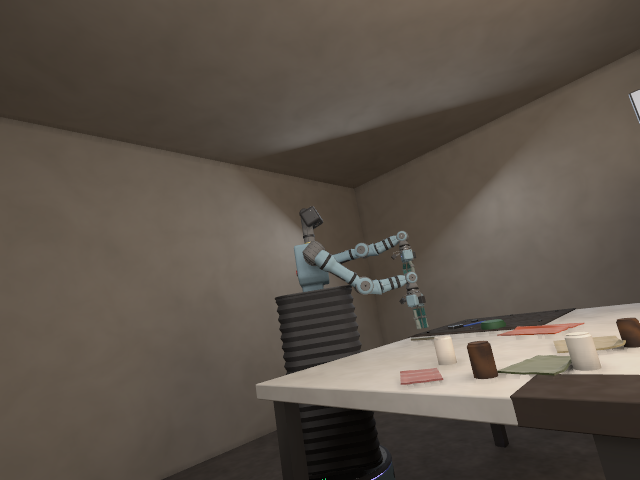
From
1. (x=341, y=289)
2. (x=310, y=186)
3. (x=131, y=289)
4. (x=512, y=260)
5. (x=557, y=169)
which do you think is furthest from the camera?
(x=310, y=186)

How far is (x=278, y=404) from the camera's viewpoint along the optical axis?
3.838 ft

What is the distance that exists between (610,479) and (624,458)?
4.4 centimetres

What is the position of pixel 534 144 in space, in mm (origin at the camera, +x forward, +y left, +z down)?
(3309, -2044, -910)

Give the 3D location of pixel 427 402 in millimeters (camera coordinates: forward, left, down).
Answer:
(737, -228, 345)

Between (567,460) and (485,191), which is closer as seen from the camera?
(567,460)

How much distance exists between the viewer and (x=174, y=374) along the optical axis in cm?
269.4

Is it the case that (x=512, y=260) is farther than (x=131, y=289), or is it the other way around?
(x=512, y=260)

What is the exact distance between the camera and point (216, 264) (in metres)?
3.179

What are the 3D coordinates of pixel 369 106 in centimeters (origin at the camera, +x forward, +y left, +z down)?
(297.0, -42.3, -114.2)

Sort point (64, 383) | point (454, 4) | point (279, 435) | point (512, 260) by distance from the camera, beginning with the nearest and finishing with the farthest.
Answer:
point (279, 435) < point (454, 4) < point (64, 383) < point (512, 260)

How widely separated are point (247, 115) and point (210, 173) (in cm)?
83.2

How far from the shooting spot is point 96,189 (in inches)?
104.83

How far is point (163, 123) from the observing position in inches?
107.85

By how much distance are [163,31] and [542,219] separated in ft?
11.046

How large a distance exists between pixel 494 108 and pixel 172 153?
3.071 meters

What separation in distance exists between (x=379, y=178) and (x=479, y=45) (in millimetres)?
2261

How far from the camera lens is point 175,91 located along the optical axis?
2.407 metres

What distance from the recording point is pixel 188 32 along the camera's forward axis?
1.957 m

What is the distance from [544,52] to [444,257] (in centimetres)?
209.2

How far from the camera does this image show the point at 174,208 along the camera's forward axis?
3.047 meters

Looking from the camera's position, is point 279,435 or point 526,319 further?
point 526,319

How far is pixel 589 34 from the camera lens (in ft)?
8.266
